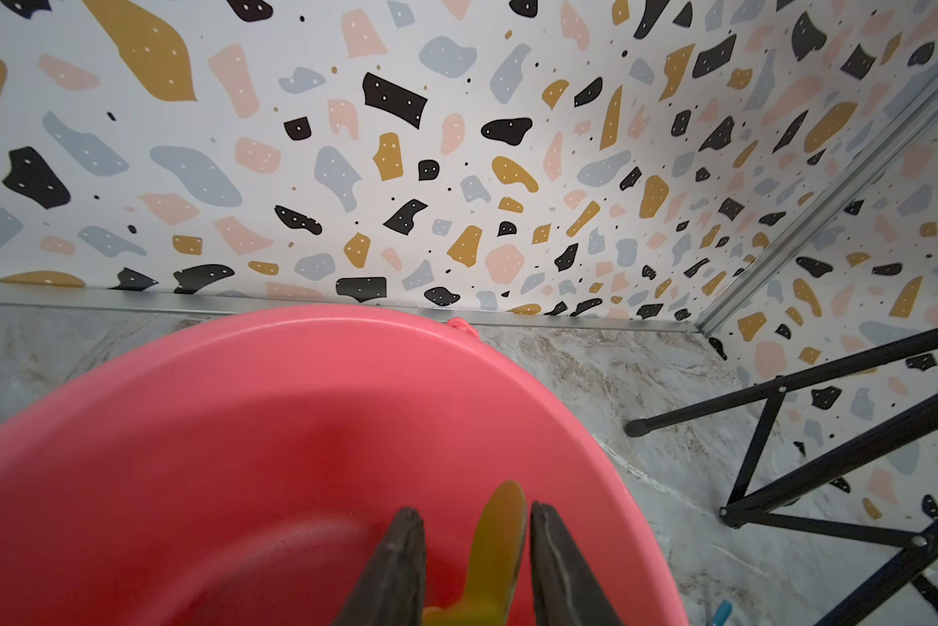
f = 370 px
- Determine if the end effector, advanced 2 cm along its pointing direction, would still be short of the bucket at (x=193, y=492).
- yes
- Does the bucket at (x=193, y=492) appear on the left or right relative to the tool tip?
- left
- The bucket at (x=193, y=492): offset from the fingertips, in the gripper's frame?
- 11.2 cm to the left, 3.6 cm down, 3.8 cm forward
